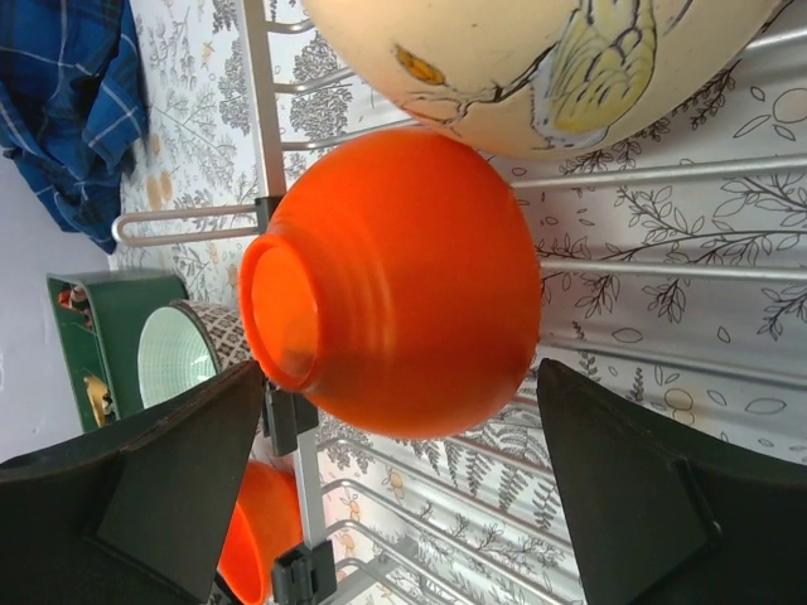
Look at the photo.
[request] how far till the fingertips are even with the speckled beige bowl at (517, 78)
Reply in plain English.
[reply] The axial distance from the jaws to the speckled beige bowl at (517, 78) is 13 mm.
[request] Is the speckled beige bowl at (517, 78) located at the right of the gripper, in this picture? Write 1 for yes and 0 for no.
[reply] 1
